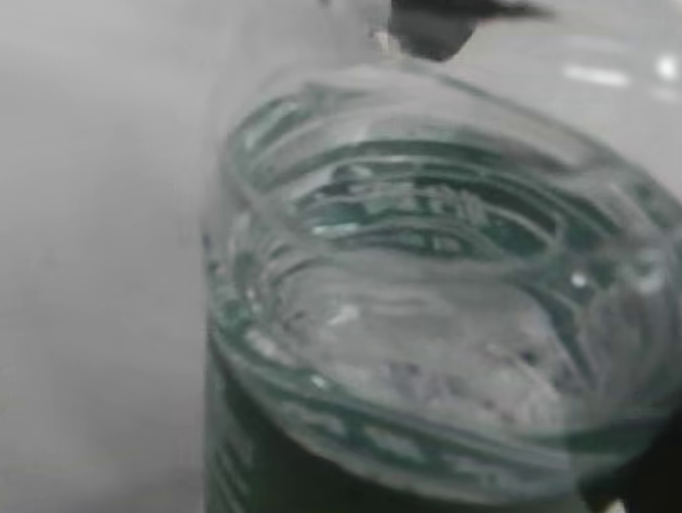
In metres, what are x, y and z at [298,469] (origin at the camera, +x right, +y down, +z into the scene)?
(-0.005, 0.024, 0.097)

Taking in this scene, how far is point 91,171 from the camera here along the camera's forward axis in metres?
0.227

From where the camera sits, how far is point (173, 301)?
0.643 feet

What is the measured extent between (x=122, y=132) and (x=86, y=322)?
72 mm

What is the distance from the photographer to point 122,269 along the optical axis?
0.202 m

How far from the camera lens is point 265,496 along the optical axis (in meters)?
0.105

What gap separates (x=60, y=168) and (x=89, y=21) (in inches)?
3.20

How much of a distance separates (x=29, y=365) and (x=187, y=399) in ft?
0.115

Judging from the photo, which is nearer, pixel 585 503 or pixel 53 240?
pixel 585 503

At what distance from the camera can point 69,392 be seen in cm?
17.6

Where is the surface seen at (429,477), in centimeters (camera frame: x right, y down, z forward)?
(0.9, 2.3, 9.3)

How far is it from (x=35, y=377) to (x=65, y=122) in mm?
92

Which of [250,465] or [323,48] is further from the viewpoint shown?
[323,48]

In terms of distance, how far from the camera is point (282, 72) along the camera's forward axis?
26.7 centimetres

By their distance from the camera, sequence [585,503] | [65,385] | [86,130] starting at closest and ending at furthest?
1. [585,503]
2. [65,385]
3. [86,130]

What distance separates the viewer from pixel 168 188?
0.735 feet

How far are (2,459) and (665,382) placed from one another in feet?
0.396

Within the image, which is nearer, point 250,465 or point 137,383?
point 250,465

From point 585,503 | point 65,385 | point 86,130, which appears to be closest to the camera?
point 585,503

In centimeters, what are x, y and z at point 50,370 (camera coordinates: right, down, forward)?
(-6.2, 2.4, 17.9)

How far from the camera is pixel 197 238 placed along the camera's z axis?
0.211 m

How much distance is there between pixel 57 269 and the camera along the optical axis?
200 mm

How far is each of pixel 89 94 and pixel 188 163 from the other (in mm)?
46
